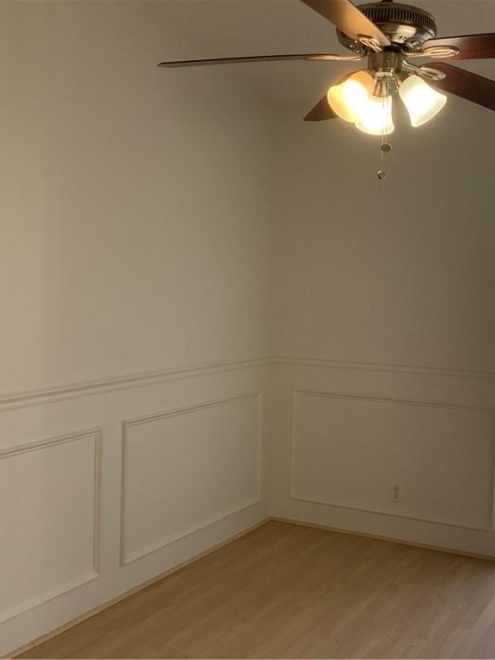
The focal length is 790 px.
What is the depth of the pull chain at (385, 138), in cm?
226.5
